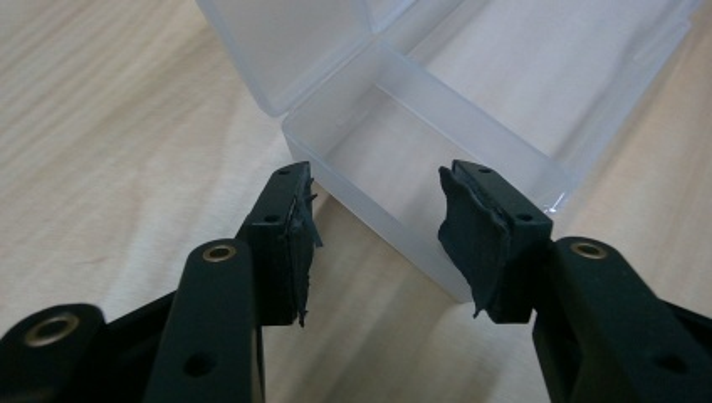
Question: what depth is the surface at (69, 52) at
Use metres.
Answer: 0.128

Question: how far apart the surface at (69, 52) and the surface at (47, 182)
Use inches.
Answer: 2.0

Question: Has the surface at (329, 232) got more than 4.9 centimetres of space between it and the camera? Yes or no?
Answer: yes

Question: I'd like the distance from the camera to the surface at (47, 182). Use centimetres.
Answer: 11.2

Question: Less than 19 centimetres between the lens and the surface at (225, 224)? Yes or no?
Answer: yes

